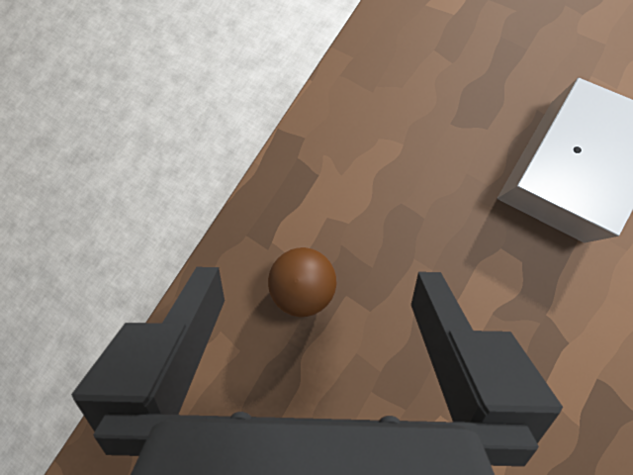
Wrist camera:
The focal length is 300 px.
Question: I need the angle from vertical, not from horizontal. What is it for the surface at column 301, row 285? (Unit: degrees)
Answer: 80

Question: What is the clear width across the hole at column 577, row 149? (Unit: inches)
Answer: 0.2

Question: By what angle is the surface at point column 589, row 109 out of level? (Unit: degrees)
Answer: 0

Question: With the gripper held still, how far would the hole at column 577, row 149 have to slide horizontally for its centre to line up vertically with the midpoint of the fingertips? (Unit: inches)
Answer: 6.7

